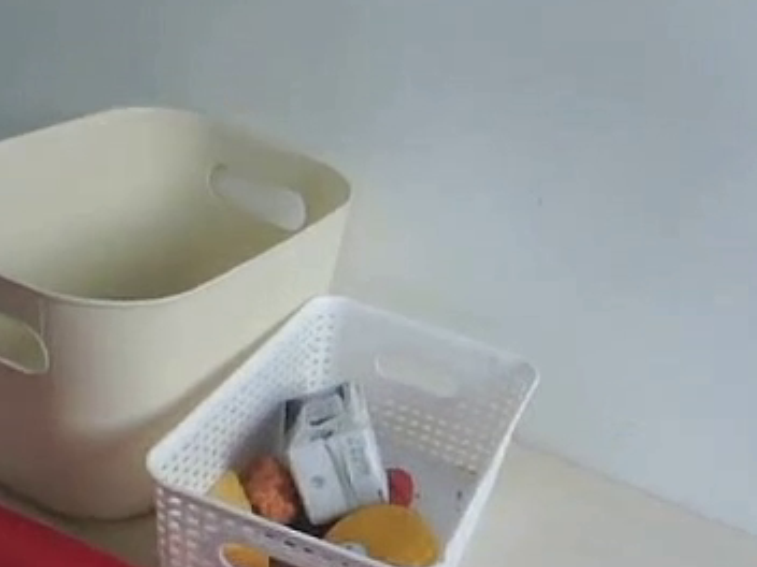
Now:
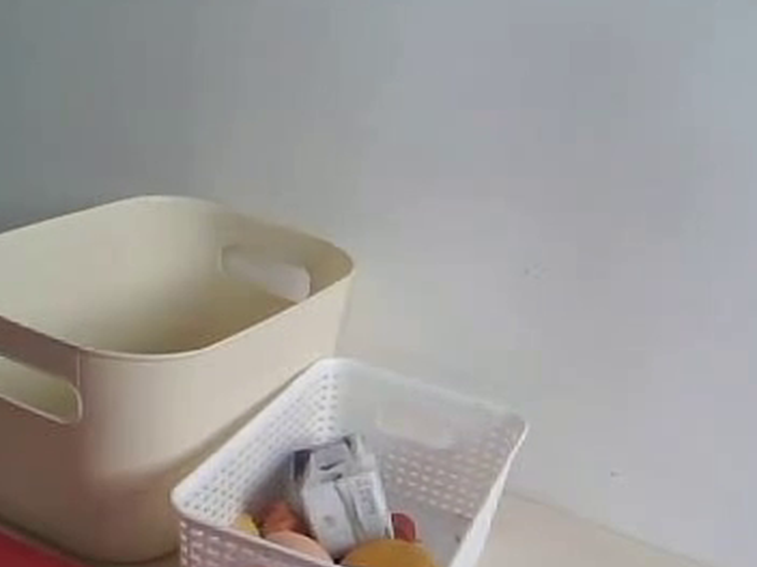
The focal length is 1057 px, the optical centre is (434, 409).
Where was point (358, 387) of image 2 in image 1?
[355, 329]
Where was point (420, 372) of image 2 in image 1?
[423, 310]
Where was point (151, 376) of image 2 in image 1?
[124, 324]
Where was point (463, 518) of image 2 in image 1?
[466, 471]
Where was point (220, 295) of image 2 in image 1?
[208, 220]
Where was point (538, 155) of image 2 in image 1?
[558, 75]
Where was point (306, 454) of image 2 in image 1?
[297, 404]
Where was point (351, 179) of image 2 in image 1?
[350, 96]
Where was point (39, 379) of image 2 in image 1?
[3, 322]
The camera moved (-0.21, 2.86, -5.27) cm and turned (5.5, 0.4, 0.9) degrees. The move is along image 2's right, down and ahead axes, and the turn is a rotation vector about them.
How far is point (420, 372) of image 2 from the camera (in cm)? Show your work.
Match in image 1: (423, 310)
Lens distortion: small
Without the rotation = (423, 310) rotated by (-5.5, -0.4, -0.9) degrees = (415, 412)
Disparity in y = 412 - 372 = 40 px
Pixels from centre = 412 - 409 = 3 px
Depth = (focal length × move down - pixels from centre × move ahead) / disparity = (1057 × 2.86 - 3 × (-5.27)) / 40 = (3023.02 - (-15.81)) / 40 = 3038.83 / 40 = 76.0 cm
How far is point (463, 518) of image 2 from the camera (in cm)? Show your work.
Match in image 1: (466, 471)
Lens distortion: small
Without the rotation = (466, 471) rotated by (-5.5, -0.4, -0.9) degrees = (461, 573)
Disparity in y = 573 - 518 = 55 px
Pixels from centre = 573 - 409 = 164 px
Depth = (focal length × move down - pixels from centre × move ahead) / disparity = (1057 × 2.86 - 164 × (-5.27)) / 55 = (3023.02 - (-864.28)) / 55 = 3887.3 / 55 = 70.7 cm
